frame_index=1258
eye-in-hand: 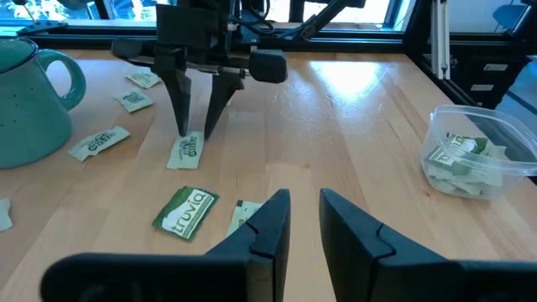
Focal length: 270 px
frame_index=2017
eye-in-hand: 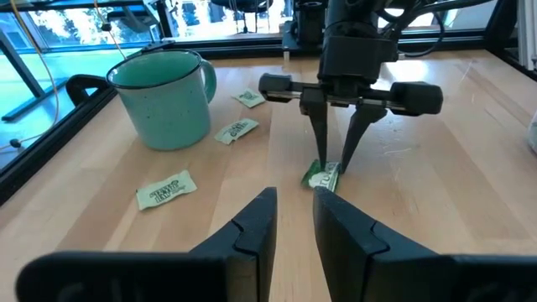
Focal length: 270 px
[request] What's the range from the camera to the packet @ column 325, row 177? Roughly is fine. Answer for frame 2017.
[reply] 29cm.
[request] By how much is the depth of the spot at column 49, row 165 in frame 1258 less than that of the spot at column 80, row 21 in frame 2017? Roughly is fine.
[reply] 236cm.
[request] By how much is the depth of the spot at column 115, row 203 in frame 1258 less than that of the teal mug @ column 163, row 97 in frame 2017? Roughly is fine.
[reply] 6cm.
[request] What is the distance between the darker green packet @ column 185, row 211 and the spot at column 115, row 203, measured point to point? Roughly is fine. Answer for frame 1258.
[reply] 7cm.
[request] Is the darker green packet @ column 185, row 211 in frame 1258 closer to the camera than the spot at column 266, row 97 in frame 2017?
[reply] Yes.
